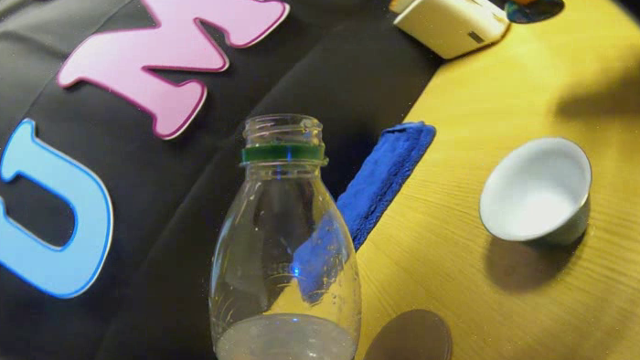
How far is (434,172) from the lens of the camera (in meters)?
0.36

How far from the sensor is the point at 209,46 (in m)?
0.40

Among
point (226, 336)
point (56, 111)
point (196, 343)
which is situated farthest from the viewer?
point (196, 343)

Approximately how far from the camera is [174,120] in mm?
393

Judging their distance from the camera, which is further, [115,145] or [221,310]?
[115,145]

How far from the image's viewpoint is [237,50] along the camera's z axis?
42.1 cm

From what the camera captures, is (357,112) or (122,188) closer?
(122,188)

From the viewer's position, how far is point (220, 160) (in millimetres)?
427

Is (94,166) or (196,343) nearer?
(94,166)

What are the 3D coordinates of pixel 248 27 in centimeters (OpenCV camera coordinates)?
(-10.4, -29.6, 41.9)

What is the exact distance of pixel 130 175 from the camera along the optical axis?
38.1 centimetres

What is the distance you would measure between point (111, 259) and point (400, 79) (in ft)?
2.12

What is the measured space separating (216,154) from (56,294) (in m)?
0.43

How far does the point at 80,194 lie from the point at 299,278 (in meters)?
0.45

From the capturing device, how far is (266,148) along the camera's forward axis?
101 millimetres

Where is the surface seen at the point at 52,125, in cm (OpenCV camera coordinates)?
(-43.3, -13.9, 33.3)

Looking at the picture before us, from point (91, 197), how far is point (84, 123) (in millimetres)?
141

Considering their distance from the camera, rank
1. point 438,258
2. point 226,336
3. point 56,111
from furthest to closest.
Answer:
point 56,111
point 438,258
point 226,336

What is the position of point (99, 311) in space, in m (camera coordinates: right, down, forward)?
(-0.405, 0.256, 0.372)

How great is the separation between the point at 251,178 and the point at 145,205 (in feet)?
1.24

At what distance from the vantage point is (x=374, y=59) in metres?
0.51

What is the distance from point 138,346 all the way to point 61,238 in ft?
0.95

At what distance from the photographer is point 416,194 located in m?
0.36
